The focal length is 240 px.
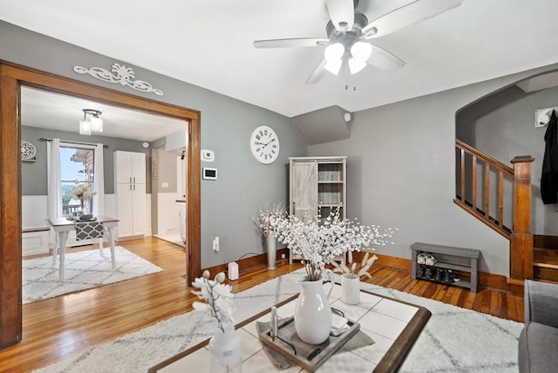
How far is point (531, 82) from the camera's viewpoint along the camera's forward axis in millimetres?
2963

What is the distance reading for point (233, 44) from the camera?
2.11 metres

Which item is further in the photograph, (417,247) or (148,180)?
(148,180)

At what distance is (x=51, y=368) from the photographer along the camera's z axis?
1.58 m

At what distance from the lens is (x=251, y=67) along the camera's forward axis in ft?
8.27

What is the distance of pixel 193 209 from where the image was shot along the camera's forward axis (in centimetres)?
293

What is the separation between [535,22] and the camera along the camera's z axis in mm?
1886

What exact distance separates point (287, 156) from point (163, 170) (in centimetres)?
355

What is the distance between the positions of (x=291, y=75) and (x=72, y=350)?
307 centimetres

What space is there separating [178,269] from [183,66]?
106 inches

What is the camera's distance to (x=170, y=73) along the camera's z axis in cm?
267

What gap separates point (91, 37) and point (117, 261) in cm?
323

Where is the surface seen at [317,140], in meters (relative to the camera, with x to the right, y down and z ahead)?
(0.68, -0.83, 4.38)

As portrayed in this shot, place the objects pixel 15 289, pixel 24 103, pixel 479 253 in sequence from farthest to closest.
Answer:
pixel 24 103, pixel 479 253, pixel 15 289

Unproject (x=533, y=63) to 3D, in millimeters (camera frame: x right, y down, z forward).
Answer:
(2541, -1224, 2481)

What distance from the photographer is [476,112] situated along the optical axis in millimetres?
3567

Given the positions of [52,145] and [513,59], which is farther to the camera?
[52,145]

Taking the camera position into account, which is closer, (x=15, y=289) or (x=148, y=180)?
(x=15, y=289)

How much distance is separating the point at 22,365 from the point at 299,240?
2099 mm

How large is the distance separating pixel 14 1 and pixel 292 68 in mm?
2122

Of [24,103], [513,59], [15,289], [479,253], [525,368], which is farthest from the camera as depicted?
[24,103]

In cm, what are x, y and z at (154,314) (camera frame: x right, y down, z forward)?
(-117, 120, 228)

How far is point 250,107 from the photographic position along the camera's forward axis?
3.59m
